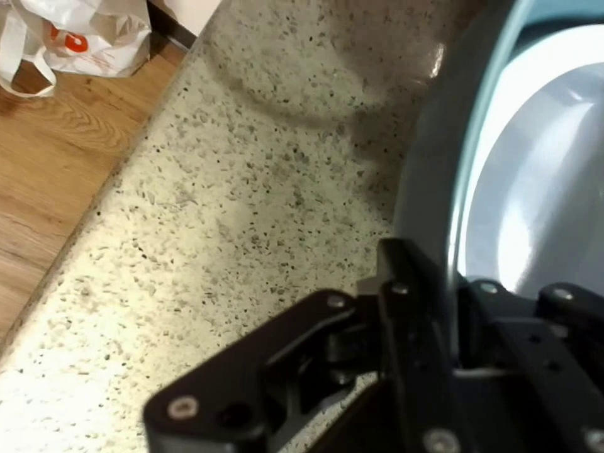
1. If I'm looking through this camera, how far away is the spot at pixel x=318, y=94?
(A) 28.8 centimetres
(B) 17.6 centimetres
(A) 28.8 centimetres
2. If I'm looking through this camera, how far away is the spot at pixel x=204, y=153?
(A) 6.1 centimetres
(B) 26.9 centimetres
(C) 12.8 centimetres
(B) 26.9 centimetres
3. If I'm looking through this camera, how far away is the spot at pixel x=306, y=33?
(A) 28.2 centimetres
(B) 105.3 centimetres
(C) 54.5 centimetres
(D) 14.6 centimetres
(A) 28.2 centimetres
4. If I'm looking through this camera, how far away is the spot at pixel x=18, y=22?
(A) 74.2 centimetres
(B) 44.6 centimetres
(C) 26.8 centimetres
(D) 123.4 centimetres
(A) 74.2 centimetres
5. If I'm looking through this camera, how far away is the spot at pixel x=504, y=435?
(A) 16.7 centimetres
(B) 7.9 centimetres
(B) 7.9 centimetres
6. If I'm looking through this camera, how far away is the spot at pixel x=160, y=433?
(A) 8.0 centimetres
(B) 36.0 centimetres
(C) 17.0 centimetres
(A) 8.0 centimetres
